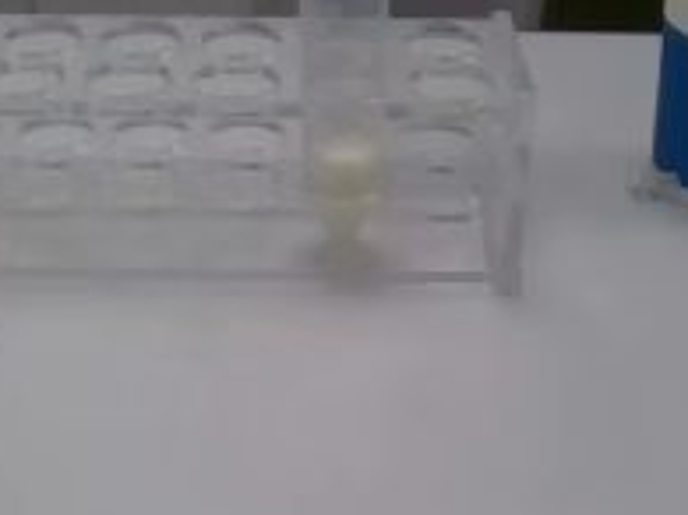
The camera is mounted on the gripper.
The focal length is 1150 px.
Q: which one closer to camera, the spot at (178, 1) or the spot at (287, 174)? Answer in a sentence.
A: The spot at (287, 174) sits closer.
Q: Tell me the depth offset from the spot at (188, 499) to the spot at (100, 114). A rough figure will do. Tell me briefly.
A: by 7 centimeters
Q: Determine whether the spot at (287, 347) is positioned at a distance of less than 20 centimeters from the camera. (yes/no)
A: No.
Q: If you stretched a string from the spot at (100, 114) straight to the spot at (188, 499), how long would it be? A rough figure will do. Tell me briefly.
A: Somewhere around 14 centimeters.
